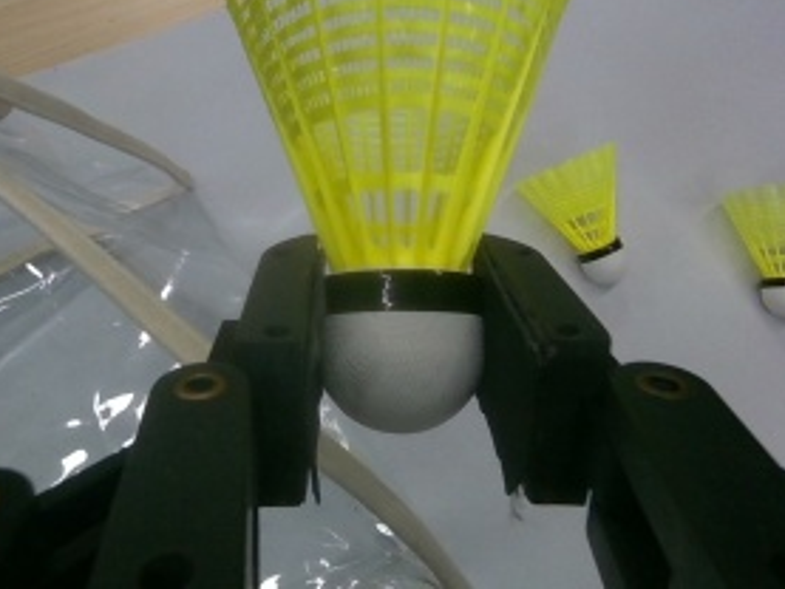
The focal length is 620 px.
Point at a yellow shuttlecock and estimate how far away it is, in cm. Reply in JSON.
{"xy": [568, 191], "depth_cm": 36.0}
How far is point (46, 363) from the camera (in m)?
0.325
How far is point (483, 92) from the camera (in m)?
0.091
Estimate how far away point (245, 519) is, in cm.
5.3
